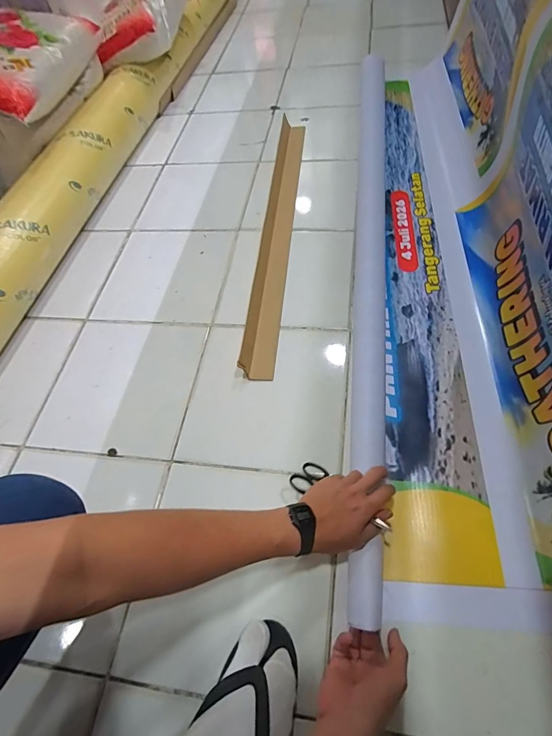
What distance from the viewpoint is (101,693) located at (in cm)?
50.3

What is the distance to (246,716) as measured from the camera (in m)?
0.422

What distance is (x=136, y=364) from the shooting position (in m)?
0.777

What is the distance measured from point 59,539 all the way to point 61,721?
41.3 cm

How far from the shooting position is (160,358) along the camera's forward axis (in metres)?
0.775

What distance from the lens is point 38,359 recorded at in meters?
0.846

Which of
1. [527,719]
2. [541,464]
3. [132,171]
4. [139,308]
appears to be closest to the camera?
[527,719]

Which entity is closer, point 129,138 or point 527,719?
point 527,719

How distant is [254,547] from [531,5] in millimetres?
1014

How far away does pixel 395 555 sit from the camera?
52.5 cm

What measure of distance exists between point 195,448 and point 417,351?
45.8 centimetres

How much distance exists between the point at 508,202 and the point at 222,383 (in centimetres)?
69.0

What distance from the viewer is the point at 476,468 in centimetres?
56.8

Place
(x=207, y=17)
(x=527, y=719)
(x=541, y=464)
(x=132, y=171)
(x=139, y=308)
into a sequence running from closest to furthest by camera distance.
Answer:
(x=527, y=719)
(x=541, y=464)
(x=139, y=308)
(x=132, y=171)
(x=207, y=17)

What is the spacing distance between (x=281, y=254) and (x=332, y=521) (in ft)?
2.044

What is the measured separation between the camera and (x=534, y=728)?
407 mm

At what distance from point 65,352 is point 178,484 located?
1.431 feet

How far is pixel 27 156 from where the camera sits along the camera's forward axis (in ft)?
3.209

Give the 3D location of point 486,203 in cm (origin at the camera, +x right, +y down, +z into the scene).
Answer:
(48.5, -37.4, 79.5)

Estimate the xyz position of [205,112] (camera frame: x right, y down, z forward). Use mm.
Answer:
(-250, -929, 1347)

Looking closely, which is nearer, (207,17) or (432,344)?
(432,344)

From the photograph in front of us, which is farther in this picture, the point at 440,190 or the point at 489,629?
the point at 440,190

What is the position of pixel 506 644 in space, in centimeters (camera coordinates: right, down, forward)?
(29.9, 35.9, 44.2)
